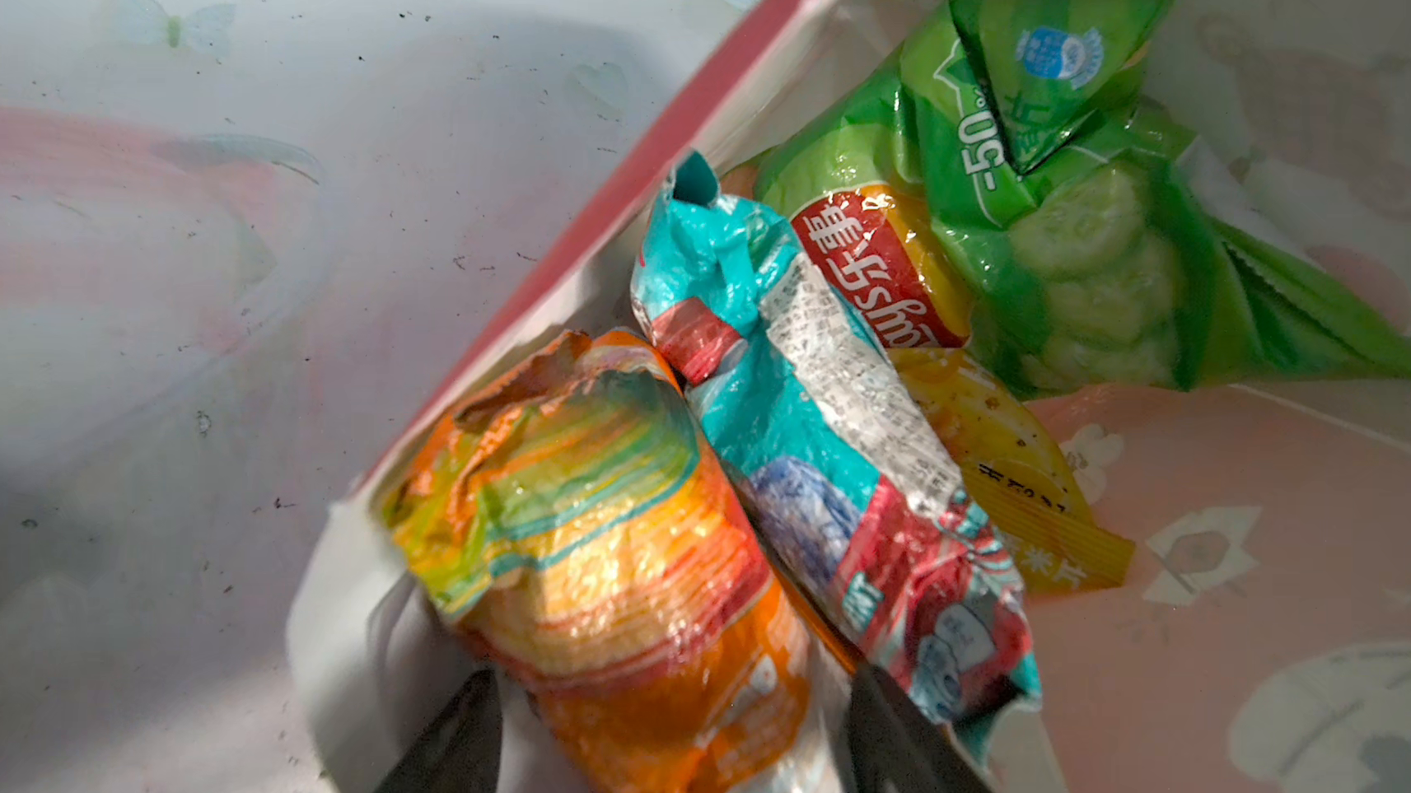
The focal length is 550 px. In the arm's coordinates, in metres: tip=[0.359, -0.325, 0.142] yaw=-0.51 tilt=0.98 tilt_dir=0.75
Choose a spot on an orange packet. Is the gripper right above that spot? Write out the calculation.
Orange packet: at (614, 544)
Spot straight below the gripper: (667, 694)
Error right in the image ≈ -0.018 m
Error up in the image ≈ 0.018 m
Image right, in the arm's axes = (cos(yaw), sin(yaw)) = (cos(-0.51), sin(-0.51)) = (0.873, -0.488)
Image up, in the arm's axes = (-sin(yaw), cos(yaw)) = (0.488, 0.873)
Move = error right · image right + error up · image up = -0.018 · (0.873, -0.488) + 0.018 · (0.488, 0.873) = (-0.007, 0.024) m
Target = tip + move = (0.359, -0.325) + (-0.007, 0.024) = (0.352, -0.301) m
Length of the move = √((-0.007)² + 0.024²) = 0.025 m
Lined up (within 0.02 m)? 0.025 ≥ 0.02, so no
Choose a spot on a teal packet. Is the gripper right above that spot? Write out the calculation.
Teal packet: at (828, 450)
Spot straight below the gripper: (667, 694)
Error right in the image ≈ 0.021 m
Error up in the image ≈ 0.036 m
Image right, in the arm's axes = (cos(yaw), sin(yaw)) = (cos(-0.51), sin(-0.51)) = (0.873, -0.488)
Image up, in the arm's axes = (-sin(yaw), cos(yaw)) = (0.488, 0.873)
Move = error right · image right + error up · image up = 0.021 · (0.873, -0.488) + 0.036 · (0.488, 0.873) = (0.036, 0.021) m
Target = tip + move = (0.359, -0.325) + (0.036, 0.021) = (0.395, -0.304) m
Length of the move = √(0.036² + 0.021²) = 0.042 m
Lined up (within 0.02 m)? 0.042 ≥ 0.02, so no
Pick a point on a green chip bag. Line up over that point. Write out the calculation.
Green chip bag: at (1083, 219)
Spot straight below the gripper: (667, 694)
Error right in the image ≈ 0.101 m
Error up in the image ≈ 0.100 m
Image right, in the arm's axes = (cos(yaw), sin(yaw)) = (cos(-0.51), sin(-0.51)) = (0.873, -0.488)
Image up, in the arm's axes = (-sin(yaw), cos(yaw)) = (0.488, 0.873)
Move = error right · image right + error up · image up = 0.101 · (0.873, -0.488) + 0.100 · (0.488, 0.873) = (0.137, 0.038) m
Target = tip + move = (0.359, -0.325) + (0.137, 0.038) = (0.496, -0.287) m
Length of the move = √(0.137² + 0.038²) = 0.142 m
Already lined up (within 0.02 m)? 0.142 ≥ 0.02, so no
